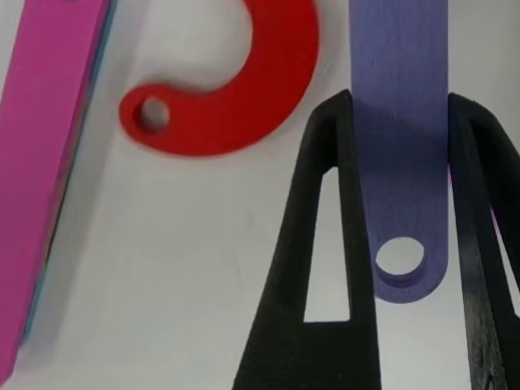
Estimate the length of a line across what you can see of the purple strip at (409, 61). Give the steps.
Physical size ≈ 1.8 cm
Edges: (350, 62), (447, 61)
Size in pixels = √((447 − 350)² + (62 − 61)²) = 97 px
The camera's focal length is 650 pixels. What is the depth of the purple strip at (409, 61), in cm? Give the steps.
Depth = focal length × physical size ÷ size in pixels = 650 × 1.8 ÷ 97 = 12.1 cm
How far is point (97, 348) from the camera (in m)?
0.19
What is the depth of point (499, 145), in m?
0.11
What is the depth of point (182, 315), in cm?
19.3
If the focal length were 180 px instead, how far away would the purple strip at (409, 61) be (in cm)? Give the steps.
Depth = focal length × physical size ÷ size in pixels = 180 × 1.8 ÷ 97 = 3.3 cm
